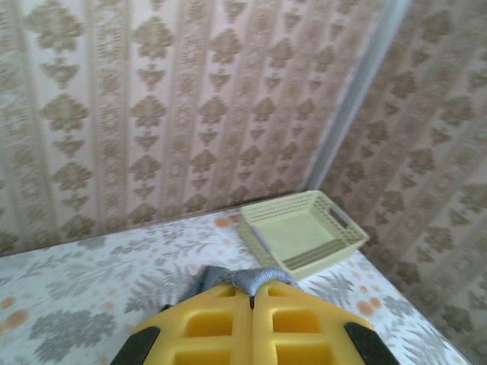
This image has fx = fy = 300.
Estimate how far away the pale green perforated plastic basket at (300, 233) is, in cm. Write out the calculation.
Real size ≈ 21.8 cm
Edge pixels: (285, 196), (320, 269)
Apparent size = √((320 − 285)² + (269 − 196)²) = 81 px
Distance = focal length × real size ÷ apparent size = 300 × 21.8 ÷ 81 = 80.7 cm
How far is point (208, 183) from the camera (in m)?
0.78
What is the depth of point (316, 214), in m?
0.91
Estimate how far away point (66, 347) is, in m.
0.48
